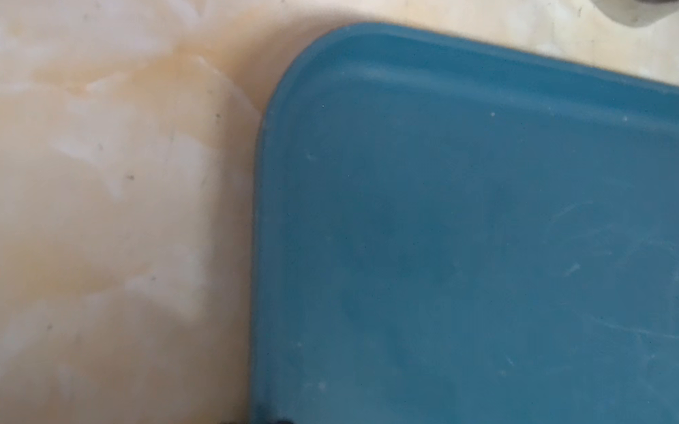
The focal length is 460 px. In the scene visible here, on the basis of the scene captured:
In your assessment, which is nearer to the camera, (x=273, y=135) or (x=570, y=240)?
(x=273, y=135)

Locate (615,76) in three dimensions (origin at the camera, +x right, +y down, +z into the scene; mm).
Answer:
(85, -41, 165)

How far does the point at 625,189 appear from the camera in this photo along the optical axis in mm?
167

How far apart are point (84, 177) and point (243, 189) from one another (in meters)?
0.035

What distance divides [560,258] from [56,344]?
5.32 inches

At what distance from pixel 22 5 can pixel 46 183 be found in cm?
3.7

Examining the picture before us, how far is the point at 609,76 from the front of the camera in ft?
0.536

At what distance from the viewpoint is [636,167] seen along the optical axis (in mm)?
171

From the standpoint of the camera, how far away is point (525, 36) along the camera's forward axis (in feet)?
0.529

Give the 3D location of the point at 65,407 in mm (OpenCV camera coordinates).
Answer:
(-53, 36, 82)

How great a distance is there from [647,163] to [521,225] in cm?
6.1

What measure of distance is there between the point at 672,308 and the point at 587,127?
0.058 metres

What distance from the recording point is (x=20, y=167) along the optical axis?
82 mm

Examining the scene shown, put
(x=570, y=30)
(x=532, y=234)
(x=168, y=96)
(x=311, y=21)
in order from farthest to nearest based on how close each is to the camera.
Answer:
(x=570, y=30) > (x=532, y=234) > (x=311, y=21) > (x=168, y=96)

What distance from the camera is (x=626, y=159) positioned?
170 mm

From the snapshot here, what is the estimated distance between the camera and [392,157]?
0.127 m

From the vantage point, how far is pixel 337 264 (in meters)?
0.115

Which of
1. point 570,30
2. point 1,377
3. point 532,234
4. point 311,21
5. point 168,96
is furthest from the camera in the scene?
point 570,30

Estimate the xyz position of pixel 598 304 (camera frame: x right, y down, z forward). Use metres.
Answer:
(0.072, 0.025, 0.152)

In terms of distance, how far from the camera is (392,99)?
13.0 cm

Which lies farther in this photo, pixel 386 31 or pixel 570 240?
pixel 570 240

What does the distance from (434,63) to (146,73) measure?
0.261ft

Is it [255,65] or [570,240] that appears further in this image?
[570,240]
